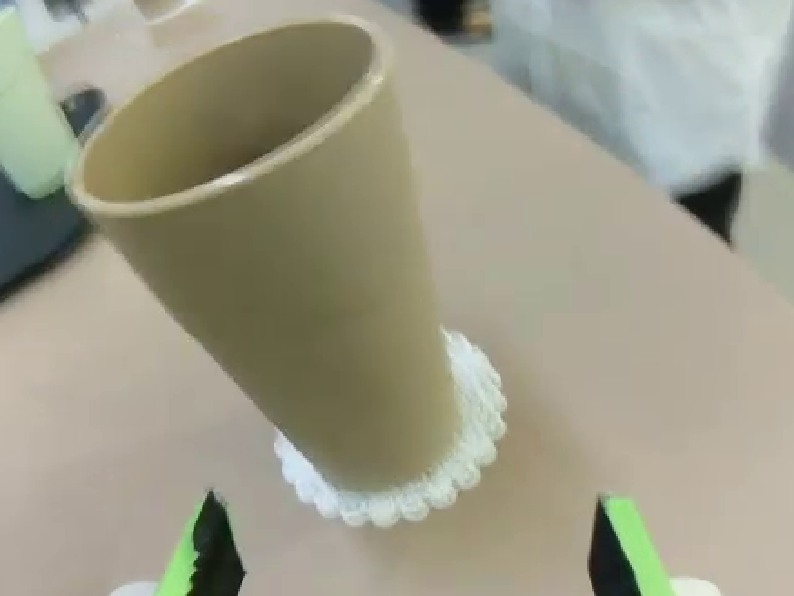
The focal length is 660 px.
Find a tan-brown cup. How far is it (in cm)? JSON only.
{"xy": [249, 184], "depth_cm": 12.6}
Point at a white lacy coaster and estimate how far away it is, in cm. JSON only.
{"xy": [480, 398], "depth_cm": 26.8}
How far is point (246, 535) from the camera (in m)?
0.256
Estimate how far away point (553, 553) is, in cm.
22.2
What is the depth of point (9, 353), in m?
0.377
